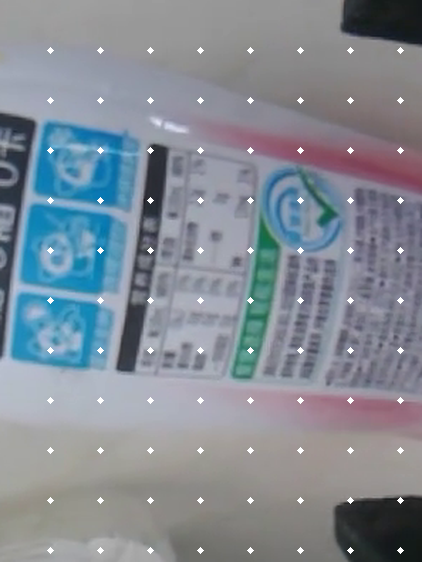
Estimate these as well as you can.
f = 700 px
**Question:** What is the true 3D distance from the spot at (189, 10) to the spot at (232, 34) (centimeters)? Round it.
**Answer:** 1 cm

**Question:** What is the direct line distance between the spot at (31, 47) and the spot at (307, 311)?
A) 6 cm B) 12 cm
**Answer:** A)

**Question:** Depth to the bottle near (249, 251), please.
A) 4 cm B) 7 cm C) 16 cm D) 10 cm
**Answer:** D)

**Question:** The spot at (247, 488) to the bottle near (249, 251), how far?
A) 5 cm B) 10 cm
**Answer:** B)

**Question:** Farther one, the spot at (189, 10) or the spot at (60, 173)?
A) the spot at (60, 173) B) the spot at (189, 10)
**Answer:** B)

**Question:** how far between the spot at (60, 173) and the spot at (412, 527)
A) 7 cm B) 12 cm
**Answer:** A)

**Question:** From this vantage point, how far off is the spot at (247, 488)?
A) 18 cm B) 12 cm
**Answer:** A)

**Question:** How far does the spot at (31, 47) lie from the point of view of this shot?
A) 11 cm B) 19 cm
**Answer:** A)

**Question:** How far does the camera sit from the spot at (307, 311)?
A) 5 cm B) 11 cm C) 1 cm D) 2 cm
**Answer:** B)

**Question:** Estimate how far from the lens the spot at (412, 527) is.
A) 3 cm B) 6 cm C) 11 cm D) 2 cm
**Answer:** C)

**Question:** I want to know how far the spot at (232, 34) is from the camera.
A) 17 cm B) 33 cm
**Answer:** A)

